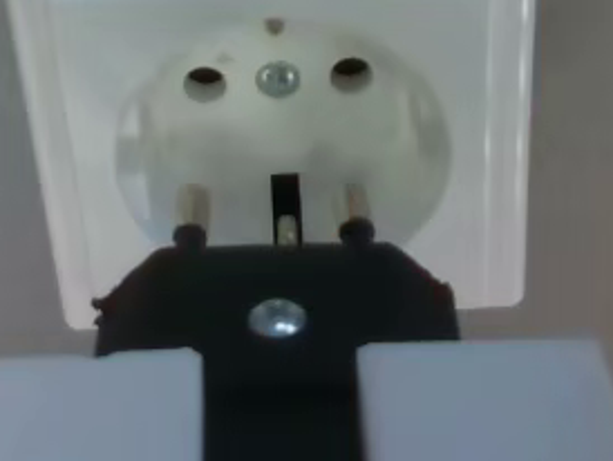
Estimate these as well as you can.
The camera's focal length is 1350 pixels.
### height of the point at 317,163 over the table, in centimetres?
It's 3.4 cm up.

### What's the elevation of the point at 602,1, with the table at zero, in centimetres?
Its height is 0.0 cm.

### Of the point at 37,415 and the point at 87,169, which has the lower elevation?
It's the point at 87,169.

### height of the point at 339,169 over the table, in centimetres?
It's 3.6 cm up.

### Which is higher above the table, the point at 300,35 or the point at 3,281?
The point at 300,35 is higher.

